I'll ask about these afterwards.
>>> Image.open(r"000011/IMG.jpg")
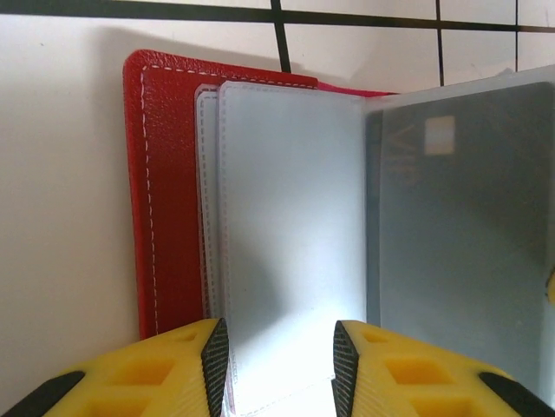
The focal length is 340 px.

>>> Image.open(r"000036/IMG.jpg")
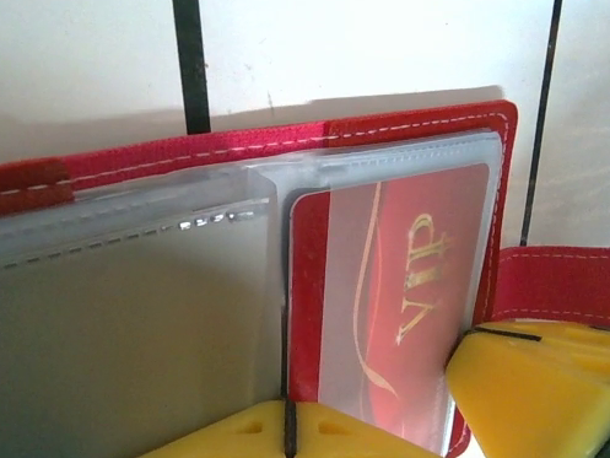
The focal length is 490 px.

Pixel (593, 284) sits 0.126 m from the camera.
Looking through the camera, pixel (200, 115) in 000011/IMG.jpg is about 0.084 m away.
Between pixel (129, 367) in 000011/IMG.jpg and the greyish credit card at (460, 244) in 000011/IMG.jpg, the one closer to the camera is pixel (129, 367) in 000011/IMG.jpg.
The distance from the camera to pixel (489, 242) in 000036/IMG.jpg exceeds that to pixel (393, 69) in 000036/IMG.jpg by 0.028 m.
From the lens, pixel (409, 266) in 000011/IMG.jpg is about 0.114 m away.
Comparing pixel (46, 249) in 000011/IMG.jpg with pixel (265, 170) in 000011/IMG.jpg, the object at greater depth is pixel (265, 170) in 000011/IMG.jpg.
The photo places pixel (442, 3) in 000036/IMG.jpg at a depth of 0.100 m.
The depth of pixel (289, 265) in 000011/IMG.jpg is 0.103 m.
